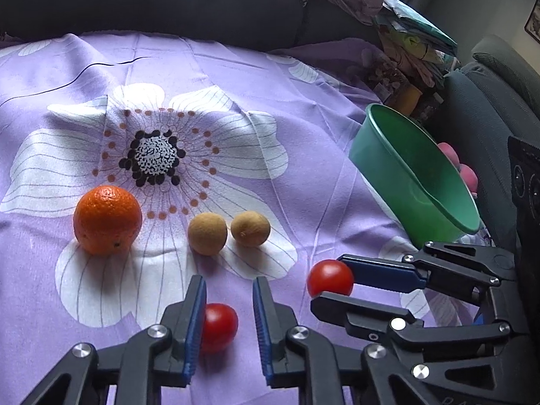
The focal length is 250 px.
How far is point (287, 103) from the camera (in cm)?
32.6
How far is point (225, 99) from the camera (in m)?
0.237
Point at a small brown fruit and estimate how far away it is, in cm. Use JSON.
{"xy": [250, 227], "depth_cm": 16.5}
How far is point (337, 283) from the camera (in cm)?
12.3
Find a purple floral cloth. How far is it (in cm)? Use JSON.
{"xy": [195, 126], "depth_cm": 20.0}
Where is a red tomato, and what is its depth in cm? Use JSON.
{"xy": [330, 275], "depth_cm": 12.6}
